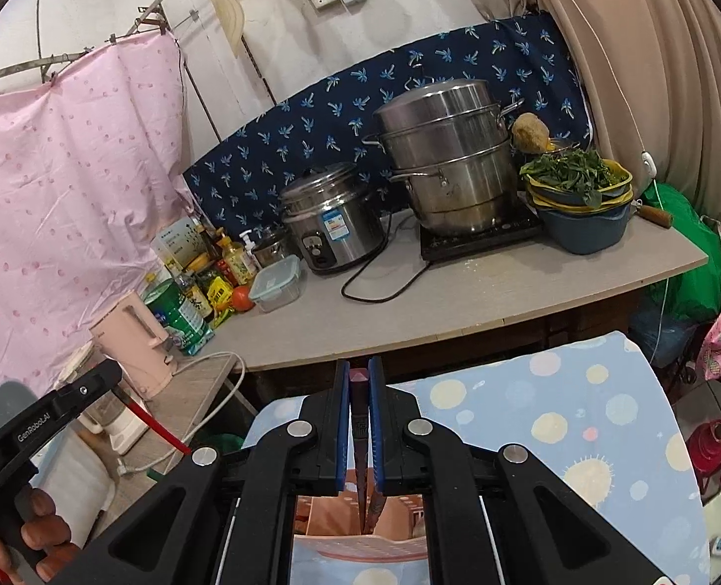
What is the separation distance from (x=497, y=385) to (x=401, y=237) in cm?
57.5

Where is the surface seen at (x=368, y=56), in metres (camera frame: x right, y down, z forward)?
(0.029, -0.797, 0.813)

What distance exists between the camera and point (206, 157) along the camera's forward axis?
3.245 ft

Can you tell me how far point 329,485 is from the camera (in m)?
0.064

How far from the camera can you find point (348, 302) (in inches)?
27.38

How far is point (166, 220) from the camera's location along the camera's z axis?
3.260ft

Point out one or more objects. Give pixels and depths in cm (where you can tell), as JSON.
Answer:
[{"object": "blue dotted cloth", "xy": [556, 406], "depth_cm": 32.2}, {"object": "darker red chopstick", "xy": [360, 455]}, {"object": "pink holder", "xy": [318, 510], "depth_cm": 23.8}]

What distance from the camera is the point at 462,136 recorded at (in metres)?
0.509

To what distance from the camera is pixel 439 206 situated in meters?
0.611

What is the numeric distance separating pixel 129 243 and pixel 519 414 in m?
1.152

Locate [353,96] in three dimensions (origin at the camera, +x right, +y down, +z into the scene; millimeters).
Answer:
(-21, -602, 804)

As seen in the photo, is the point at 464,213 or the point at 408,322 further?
the point at 464,213

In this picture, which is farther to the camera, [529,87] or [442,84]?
[529,87]

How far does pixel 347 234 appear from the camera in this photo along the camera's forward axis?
30.63 inches

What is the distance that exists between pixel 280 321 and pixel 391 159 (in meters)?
0.474

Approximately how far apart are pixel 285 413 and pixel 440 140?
59.5 centimetres

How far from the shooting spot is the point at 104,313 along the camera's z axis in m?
0.547

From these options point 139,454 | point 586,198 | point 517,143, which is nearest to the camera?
point 586,198
